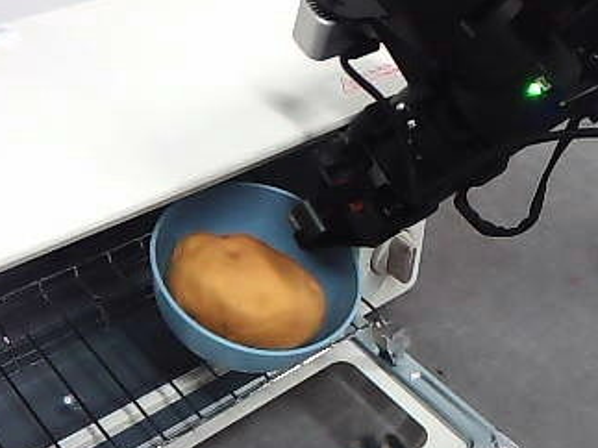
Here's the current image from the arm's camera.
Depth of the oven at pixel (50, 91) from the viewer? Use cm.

49.5

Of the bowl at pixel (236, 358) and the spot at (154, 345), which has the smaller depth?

bowl at pixel (236, 358)

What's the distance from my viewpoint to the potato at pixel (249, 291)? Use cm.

47.2

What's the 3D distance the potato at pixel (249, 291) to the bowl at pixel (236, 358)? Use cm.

3.8

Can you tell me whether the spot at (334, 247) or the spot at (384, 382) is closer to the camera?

spot at (334, 247)

